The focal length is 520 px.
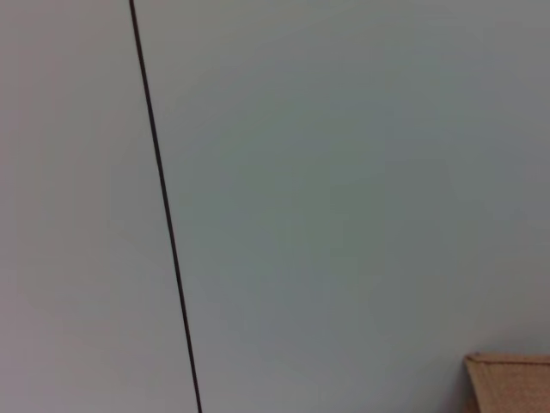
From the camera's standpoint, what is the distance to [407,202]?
405mm

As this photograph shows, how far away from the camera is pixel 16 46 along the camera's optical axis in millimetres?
363

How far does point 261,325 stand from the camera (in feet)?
1.287

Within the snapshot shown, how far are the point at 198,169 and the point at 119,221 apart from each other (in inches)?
2.69

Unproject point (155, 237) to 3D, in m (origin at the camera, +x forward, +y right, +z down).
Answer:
(0.385, -0.083, 0.021)

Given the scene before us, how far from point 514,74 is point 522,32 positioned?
0.115ft

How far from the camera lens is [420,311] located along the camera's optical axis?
1.345ft

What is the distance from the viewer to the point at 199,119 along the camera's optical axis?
0.377 meters

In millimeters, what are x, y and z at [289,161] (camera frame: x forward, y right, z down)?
(388, 15, -35)

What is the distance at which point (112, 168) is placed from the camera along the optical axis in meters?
0.377

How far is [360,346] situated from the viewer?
15.81 inches

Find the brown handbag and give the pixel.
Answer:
(508, 384)

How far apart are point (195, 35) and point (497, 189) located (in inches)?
10.30

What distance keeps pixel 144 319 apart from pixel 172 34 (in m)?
0.207

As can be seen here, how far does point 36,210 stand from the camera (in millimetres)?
375
